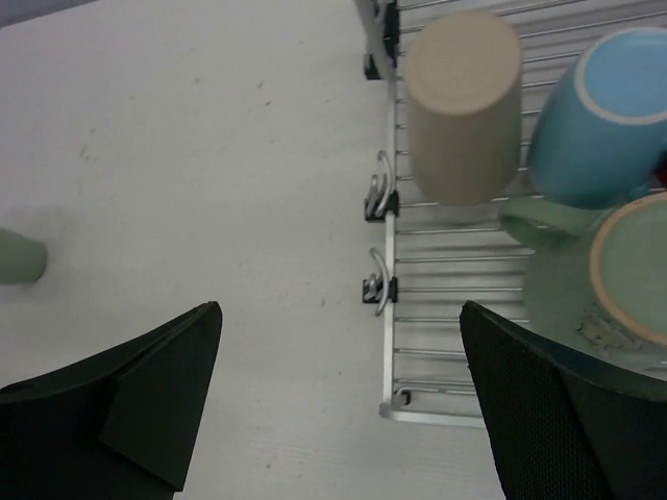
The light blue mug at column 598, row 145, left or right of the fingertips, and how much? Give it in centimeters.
Probably 14.3 centimeters to the right.
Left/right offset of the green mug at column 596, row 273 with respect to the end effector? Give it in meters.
0.122 meters to the right, roughly.
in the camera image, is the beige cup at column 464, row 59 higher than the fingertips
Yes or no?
Yes.
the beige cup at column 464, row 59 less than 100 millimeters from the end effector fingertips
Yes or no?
no
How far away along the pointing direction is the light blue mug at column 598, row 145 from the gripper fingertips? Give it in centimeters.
The light blue mug at column 598, row 145: 10.8 centimeters.
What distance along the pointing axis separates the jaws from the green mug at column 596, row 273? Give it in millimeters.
I'd say 35 millimeters.
